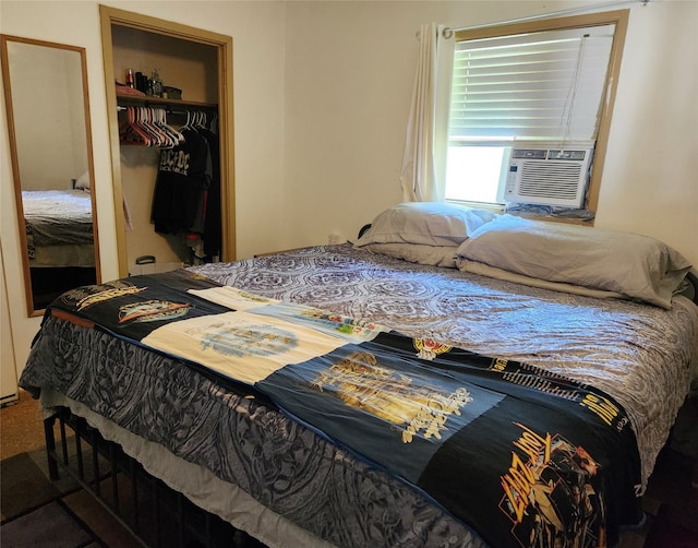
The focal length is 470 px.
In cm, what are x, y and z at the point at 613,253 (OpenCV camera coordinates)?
(113, -9, 202)

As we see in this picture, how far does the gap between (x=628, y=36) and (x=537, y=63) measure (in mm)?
440

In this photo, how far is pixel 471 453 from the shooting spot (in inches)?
33.3

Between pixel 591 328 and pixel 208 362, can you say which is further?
pixel 591 328

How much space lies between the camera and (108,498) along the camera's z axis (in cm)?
184

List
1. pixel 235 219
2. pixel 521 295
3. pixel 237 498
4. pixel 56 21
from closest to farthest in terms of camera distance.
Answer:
pixel 237 498, pixel 521 295, pixel 56 21, pixel 235 219

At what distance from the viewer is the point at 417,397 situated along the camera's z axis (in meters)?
1.03

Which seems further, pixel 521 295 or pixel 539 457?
pixel 521 295

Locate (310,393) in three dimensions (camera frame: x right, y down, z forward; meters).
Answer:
(-0.09, 0.26, 1.04)

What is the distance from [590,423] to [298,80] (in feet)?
10.7

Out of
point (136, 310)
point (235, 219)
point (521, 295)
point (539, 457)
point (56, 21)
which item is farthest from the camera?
point (235, 219)

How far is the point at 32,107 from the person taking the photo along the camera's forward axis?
96.0 inches

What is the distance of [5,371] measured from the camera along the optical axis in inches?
96.6

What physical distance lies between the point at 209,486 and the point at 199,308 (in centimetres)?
61

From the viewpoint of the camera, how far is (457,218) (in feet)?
8.36

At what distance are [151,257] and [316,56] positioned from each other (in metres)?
2.11

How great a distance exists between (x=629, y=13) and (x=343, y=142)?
6.02ft

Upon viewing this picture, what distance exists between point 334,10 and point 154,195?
2007 millimetres

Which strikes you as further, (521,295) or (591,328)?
(521,295)

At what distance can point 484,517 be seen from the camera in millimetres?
759

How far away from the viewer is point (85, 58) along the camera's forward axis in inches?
101

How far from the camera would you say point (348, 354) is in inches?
49.4

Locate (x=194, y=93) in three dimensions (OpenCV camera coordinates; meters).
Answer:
(-1.29, -1.50, 3.94)
